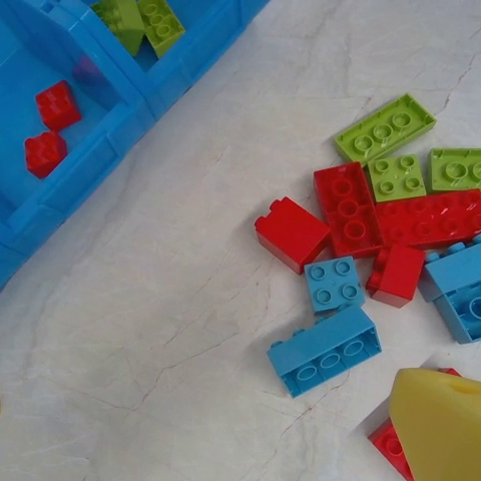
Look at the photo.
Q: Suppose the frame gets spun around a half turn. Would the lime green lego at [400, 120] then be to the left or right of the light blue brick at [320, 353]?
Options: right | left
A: left
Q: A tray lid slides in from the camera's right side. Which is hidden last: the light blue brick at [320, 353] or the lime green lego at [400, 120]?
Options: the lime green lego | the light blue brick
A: the light blue brick
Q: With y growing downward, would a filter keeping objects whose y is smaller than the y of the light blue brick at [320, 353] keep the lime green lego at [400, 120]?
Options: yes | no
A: yes
